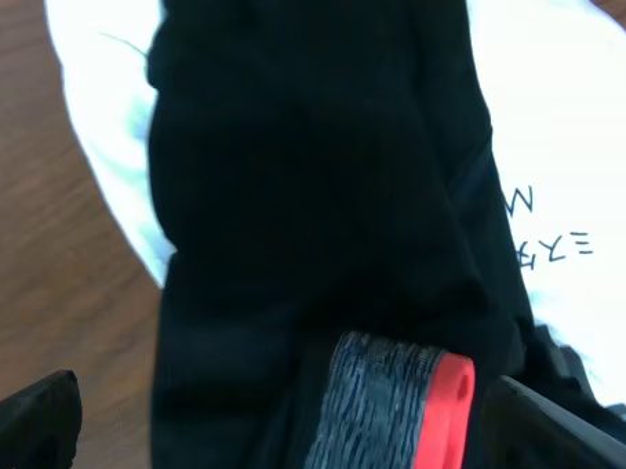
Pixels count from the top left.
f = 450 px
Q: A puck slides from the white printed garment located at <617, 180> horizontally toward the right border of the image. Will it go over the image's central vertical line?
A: No
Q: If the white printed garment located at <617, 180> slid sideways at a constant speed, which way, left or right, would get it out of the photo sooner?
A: Right
